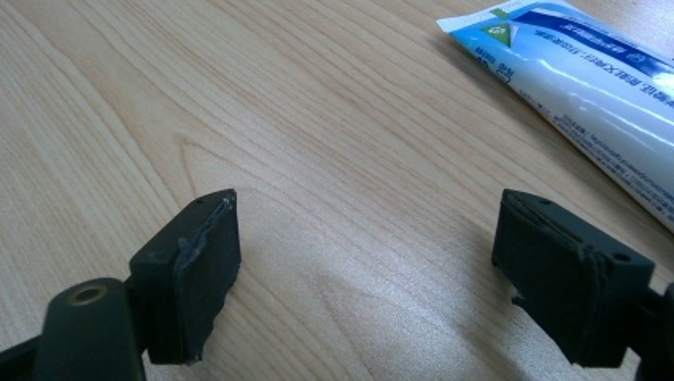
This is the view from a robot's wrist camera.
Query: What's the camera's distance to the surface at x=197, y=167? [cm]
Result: 12.0
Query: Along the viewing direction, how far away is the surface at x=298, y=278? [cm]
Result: 10.1
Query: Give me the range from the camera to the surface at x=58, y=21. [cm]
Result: 16.0
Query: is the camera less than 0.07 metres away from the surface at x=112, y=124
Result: no
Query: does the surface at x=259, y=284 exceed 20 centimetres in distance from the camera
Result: no
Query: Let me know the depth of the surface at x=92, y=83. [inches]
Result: 5.5
